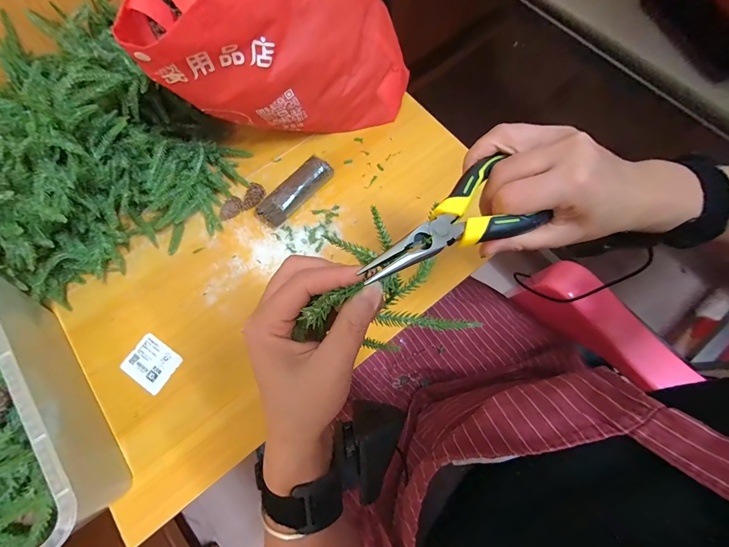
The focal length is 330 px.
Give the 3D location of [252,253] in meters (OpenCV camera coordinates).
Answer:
(-0.145, -0.027, 0.429)

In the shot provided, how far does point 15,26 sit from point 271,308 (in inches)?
23.32

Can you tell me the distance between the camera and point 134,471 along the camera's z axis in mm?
354

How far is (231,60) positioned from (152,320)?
1.012ft

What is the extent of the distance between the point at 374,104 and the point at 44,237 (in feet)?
1.406

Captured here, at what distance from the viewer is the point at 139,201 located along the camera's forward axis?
1.362 feet

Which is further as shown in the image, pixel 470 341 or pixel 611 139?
pixel 611 139

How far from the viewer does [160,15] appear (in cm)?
28.3

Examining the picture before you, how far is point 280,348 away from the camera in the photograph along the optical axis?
17.9 centimetres

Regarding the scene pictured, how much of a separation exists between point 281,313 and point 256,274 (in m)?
0.259

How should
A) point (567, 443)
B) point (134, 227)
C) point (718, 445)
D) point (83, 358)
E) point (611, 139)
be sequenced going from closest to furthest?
point (718, 445)
point (567, 443)
point (83, 358)
point (134, 227)
point (611, 139)

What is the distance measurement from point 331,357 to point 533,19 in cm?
61.9

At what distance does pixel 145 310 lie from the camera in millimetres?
413

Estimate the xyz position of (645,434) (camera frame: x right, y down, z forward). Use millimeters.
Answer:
(168, 96, 198)

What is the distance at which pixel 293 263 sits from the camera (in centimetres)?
19.5

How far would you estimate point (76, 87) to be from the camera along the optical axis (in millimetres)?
364

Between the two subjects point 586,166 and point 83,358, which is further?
point 83,358

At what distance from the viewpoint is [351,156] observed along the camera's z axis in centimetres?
47.2

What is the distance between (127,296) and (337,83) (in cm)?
37.5

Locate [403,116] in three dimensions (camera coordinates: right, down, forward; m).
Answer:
(0.058, -0.232, 0.490)

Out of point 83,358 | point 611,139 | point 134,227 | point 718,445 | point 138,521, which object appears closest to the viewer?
point 718,445

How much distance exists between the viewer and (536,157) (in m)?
0.211

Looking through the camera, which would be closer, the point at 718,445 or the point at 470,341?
the point at 718,445
